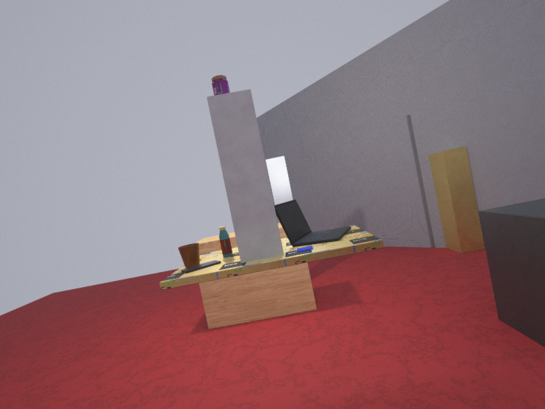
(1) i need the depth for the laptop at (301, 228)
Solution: around 5.3 ft
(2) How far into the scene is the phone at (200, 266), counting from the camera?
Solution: around 4.5 ft
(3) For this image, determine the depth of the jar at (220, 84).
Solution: around 4.4 ft
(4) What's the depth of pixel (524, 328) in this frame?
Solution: around 5.8 ft
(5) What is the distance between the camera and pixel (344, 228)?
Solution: around 5.3 ft
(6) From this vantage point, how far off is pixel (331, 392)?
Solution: around 5.3 ft
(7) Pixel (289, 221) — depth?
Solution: around 5.0 ft
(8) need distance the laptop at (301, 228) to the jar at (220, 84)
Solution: around 2.4 ft
